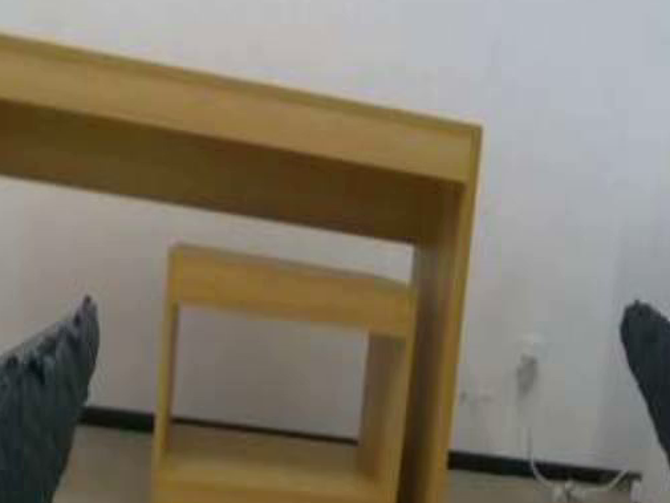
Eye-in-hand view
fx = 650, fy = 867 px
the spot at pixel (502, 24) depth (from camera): 215 cm.
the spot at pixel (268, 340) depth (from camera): 204 cm.
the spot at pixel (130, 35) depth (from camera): 197 cm.
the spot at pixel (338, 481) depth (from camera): 157 cm.
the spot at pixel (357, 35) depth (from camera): 207 cm.
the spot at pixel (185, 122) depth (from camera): 140 cm.
